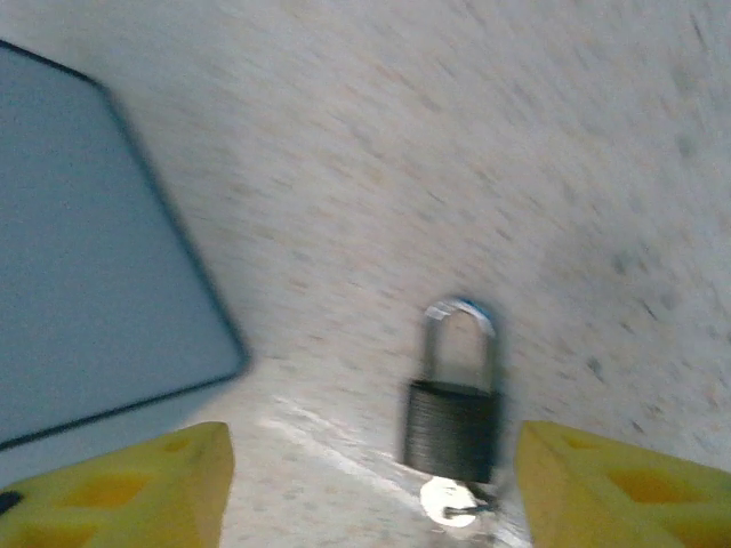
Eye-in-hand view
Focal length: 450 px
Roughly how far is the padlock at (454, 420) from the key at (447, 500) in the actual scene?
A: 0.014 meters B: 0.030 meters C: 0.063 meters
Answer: B: 0.030 meters
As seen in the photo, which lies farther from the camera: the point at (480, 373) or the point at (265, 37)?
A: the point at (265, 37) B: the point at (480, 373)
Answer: A: the point at (265, 37)
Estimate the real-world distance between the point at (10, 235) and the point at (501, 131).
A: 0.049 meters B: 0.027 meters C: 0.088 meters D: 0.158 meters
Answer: D: 0.158 meters
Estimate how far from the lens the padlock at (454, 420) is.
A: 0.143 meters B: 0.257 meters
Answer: A: 0.143 meters
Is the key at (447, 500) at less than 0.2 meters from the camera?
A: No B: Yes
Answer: B: Yes
